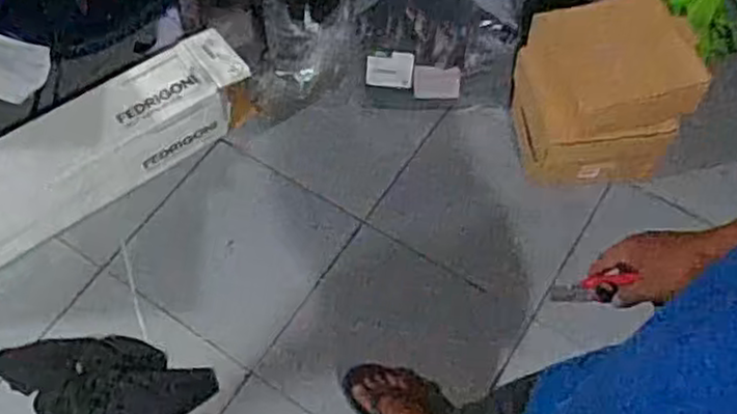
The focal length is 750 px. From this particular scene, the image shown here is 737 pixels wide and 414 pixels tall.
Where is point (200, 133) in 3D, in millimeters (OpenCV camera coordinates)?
(-374, -164, 1657)

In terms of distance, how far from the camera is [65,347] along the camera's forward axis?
1.486m

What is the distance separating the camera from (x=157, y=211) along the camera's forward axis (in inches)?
64.21

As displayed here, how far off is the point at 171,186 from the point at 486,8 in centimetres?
79.5

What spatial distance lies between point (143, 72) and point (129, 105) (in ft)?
0.310

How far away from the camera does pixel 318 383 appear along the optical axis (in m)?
1.426

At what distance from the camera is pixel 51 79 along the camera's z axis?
6.066ft

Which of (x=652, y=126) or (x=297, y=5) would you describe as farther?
(x=297, y=5)

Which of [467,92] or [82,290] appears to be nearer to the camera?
[82,290]

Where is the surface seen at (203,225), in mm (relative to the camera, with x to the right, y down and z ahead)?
(-365, 42, 1653)

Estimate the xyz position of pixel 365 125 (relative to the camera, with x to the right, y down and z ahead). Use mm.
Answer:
(-7, -192, 1757)

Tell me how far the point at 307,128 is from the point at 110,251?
517mm

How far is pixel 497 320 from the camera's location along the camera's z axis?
1.582 meters

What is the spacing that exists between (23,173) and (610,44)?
4.088ft

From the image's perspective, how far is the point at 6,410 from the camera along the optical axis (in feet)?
4.674

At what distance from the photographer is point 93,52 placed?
1.952 metres

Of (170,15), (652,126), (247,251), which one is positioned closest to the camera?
(652,126)

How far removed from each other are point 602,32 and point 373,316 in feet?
2.491

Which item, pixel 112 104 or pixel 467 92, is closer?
pixel 112 104

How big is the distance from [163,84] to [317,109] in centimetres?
35.0

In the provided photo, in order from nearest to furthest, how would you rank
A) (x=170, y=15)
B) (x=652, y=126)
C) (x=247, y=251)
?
(x=652, y=126) → (x=247, y=251) → (x=170, y=15)

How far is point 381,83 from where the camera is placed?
1698 millimetres

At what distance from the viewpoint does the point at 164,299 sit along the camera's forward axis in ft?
5.138
